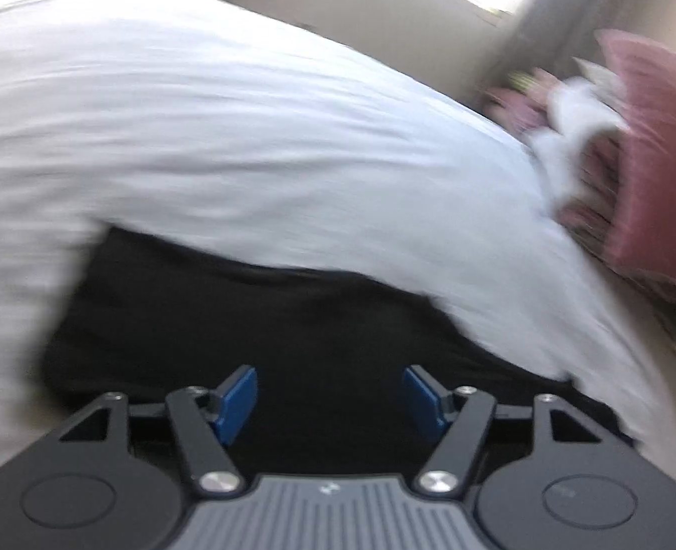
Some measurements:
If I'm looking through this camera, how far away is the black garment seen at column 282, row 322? Its depth is about 22.5 cm.
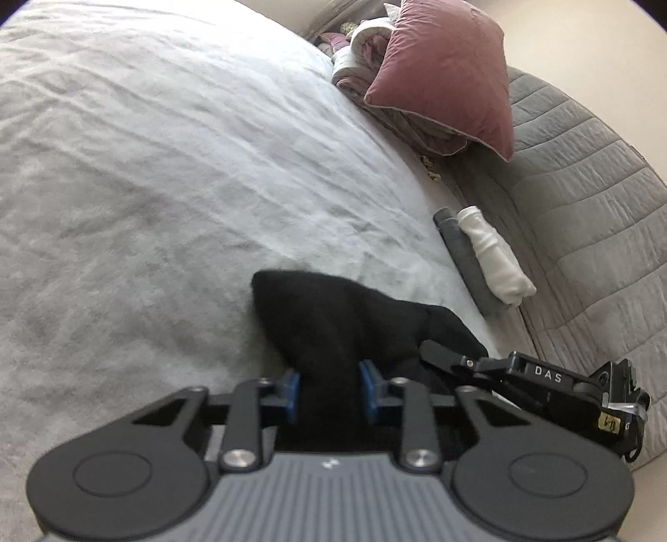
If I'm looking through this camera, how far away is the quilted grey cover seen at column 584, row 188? Its depth is about 62.9 cm.
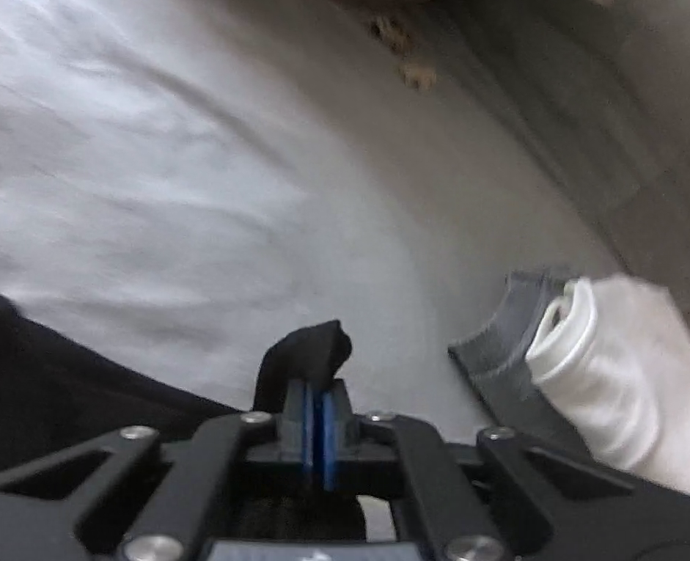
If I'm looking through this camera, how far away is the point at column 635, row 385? Its depth is about 25.1 cm.
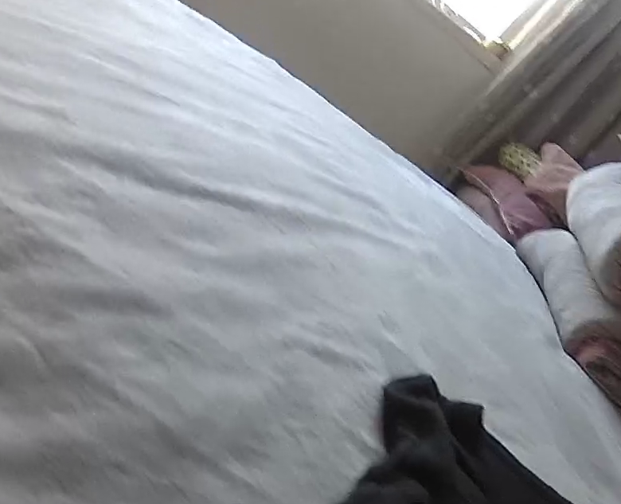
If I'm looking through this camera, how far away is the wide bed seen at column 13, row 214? Its depth is about 21.3 cm.
